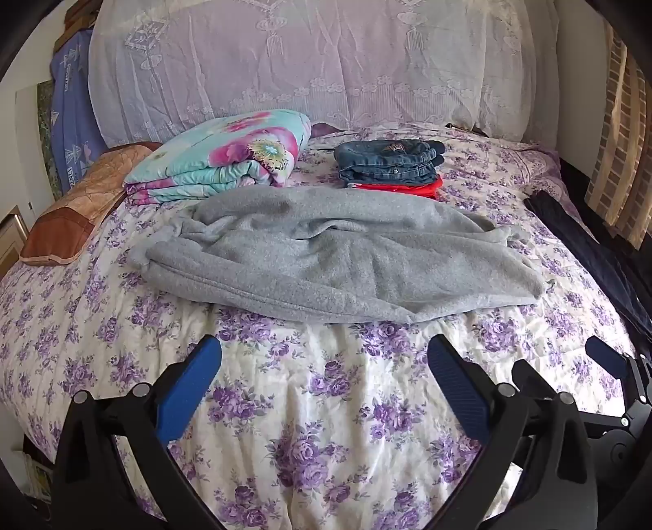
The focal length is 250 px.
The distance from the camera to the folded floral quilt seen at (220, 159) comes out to 46 cm.
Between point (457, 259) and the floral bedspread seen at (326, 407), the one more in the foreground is the floral bedspread seen at (326, 407).
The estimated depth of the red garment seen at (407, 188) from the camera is 53 cm.
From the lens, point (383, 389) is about 23 cm away.
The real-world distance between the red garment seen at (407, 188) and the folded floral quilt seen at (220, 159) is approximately 42 cm.
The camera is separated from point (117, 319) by 26 cm.
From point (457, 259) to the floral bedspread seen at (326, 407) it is 28 cm.
